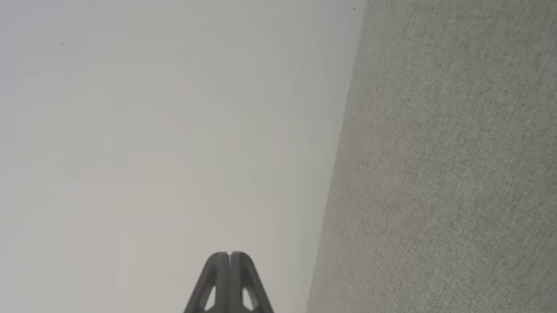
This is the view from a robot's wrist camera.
Operator: the depth at the surface at (530, 146) in inches? Answer in JSON.
Robot: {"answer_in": 6.3}
Operator: Work out how far the surface at (424, 229) is from the camera's viewpoint. Measure in inches. Answer in JSON.
Robot: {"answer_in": 8.8}
Operator: dist the surface at (521, 71) to the surface at (370, 308) in inches? Answer in JSON.
Robot: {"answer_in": 7.7}
Operator: Compare the depth of the surface at (370, 308) and the surface at (438, 169). Which is farther? Answer in JSON.
Robot: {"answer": "surface at (370, 308)"}
Operator: If I'm looking through this camera, how far away is the surface at (410, 138) in inches? Answer in JSON.
Robot: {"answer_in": 9.7}
Operator: Which is farther out, the surface at (521, 71) or the surface at (436, 86)? Answer in JSON.
Robot: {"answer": "surface at (436, 86)"}
Operator: What's the length of the vector from the surface at (438, 169) to the surface at (436, 86) in inches? Answer in JSON.
Robot: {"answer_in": 1.8}
